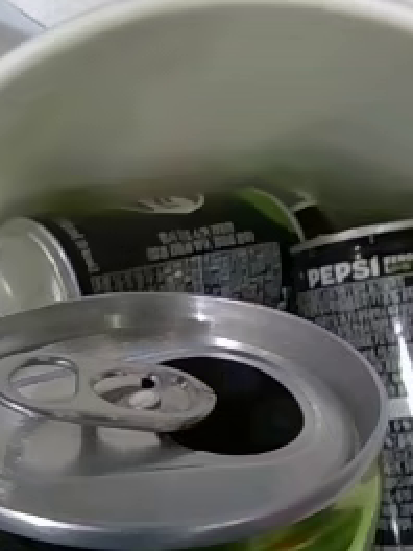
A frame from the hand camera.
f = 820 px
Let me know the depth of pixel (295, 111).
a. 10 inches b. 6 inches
a. 10 inches

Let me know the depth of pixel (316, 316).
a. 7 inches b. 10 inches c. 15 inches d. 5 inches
b. 10 inches

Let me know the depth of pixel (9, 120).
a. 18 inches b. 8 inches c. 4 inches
b. 8 inches

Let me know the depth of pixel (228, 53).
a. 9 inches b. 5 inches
a. 9 inches

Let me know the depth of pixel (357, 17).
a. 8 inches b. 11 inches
a. 8 inches

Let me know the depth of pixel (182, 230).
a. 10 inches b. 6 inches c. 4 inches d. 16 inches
a. 10 inches

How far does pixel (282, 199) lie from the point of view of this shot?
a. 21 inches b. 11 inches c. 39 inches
b. 11 inches

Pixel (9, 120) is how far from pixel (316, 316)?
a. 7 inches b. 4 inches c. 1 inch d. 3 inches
b. 4 inches

